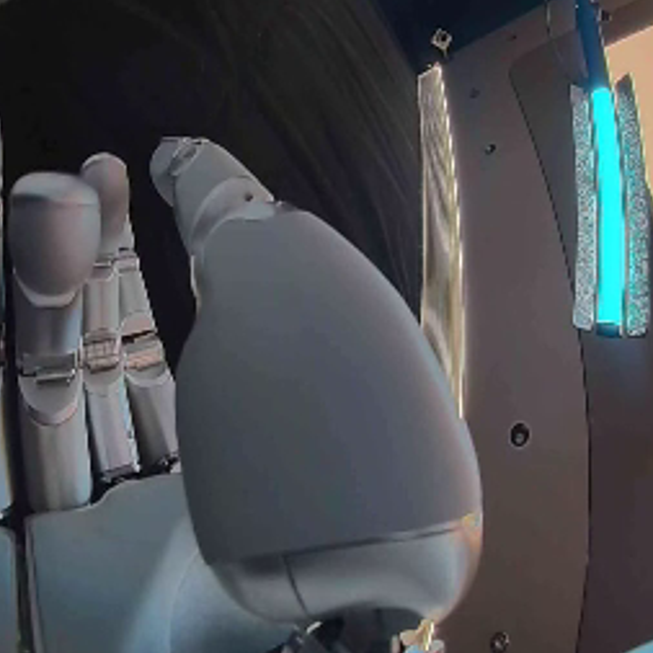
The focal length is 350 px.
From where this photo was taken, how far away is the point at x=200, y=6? 30.5 in
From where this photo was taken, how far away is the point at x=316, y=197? 43.8 in
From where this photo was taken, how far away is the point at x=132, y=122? 22.7 in
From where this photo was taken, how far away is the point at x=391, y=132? 75.7 in
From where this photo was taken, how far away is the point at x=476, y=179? 84.1 in
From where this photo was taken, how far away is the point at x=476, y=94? 98.5 in
